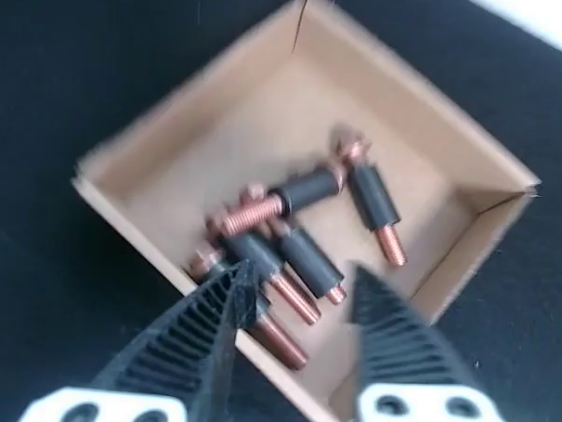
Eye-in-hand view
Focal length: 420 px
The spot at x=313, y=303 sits 21.7 cm from the camera.
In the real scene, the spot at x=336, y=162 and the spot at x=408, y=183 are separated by 4.3 cm, point to point.
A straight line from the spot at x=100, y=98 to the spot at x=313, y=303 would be 16.3 cm long.
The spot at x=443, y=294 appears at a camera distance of 20.0 cm.
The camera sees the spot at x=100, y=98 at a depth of 23.8 cm.
